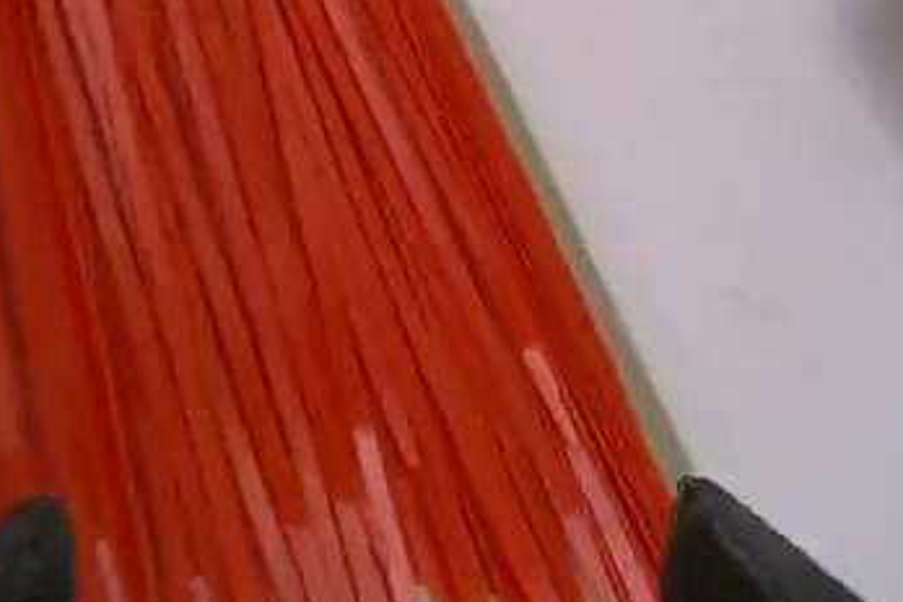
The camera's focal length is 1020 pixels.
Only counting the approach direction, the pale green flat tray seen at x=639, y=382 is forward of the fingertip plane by 0.144m.
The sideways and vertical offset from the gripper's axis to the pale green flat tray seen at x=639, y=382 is 0.071m to the right and 0.094m down.
